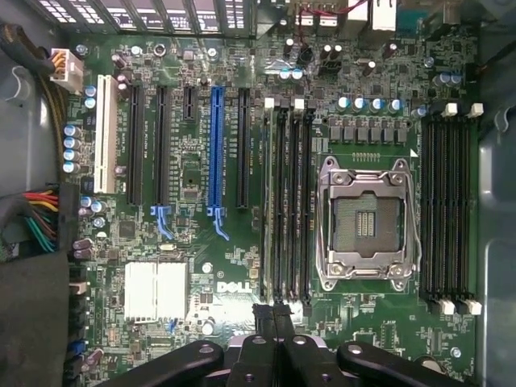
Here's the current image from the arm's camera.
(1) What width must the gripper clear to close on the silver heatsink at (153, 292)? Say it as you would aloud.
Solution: Four centimetres.
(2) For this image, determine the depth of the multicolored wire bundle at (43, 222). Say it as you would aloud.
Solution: Twenty-one centimetres.
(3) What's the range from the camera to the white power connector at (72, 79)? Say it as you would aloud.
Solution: Twenty-three centimetres.
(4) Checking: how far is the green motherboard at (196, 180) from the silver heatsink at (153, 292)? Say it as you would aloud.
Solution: Nine centimetres.
